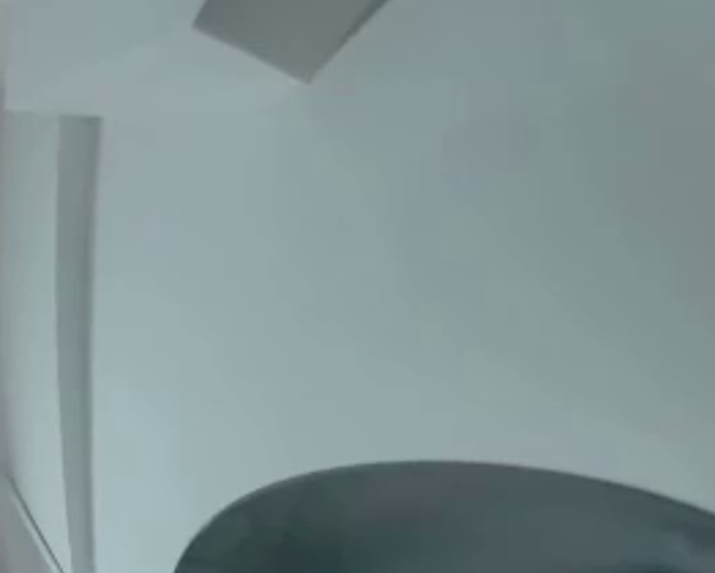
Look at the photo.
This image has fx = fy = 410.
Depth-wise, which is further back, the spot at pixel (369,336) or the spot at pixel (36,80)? The spot at pixel (36,80)
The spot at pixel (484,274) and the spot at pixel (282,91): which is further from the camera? The spot at pixel (282,91)
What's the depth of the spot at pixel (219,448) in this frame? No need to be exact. 0.46 metres
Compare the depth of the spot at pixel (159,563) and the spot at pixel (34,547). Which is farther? The spot at pixel (34,547)
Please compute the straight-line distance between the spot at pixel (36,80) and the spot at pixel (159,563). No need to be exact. 0.79 metres
